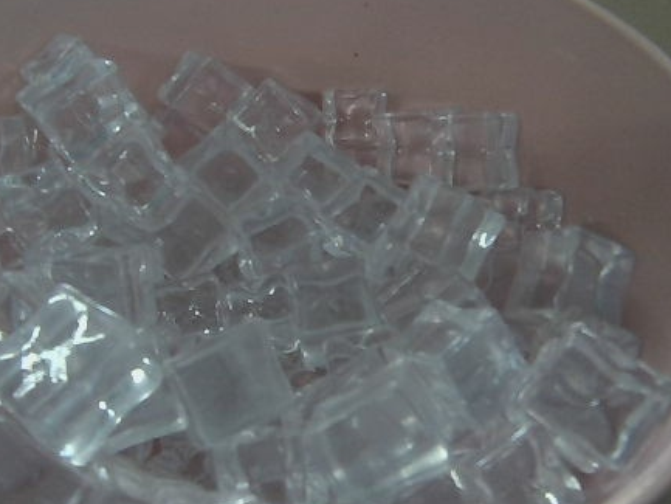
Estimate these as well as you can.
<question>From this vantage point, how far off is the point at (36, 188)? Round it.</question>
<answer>18 centimetres</answer>
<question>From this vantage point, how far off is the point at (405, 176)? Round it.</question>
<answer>22 centimetres</answer>
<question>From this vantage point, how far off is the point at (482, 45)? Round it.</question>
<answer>21 centimetres</answer>
